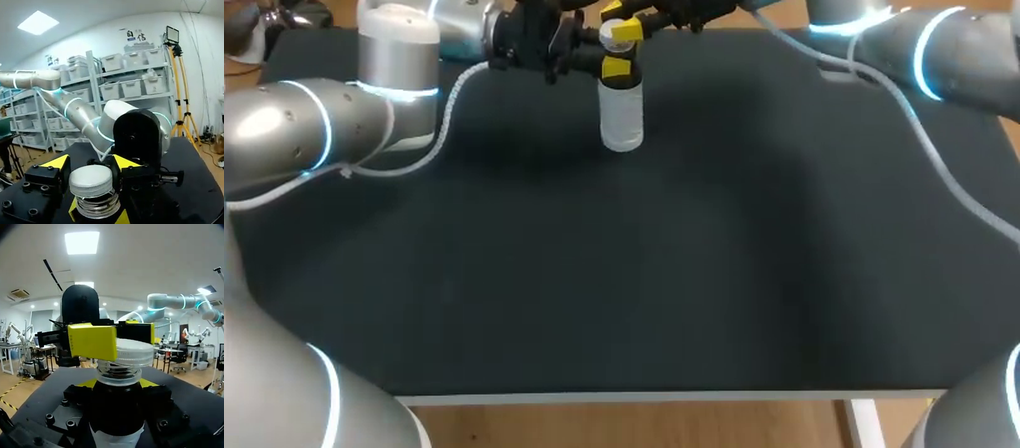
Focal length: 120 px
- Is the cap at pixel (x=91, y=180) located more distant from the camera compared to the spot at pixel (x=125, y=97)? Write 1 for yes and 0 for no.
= 0
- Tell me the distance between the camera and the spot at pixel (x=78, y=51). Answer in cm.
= 229
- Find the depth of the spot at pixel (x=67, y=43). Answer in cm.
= 232
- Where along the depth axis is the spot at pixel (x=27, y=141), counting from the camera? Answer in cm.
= 255
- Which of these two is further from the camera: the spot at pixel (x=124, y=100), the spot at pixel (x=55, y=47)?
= spot at pixel (x=55, y=47)
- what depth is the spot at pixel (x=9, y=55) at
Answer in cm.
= 219
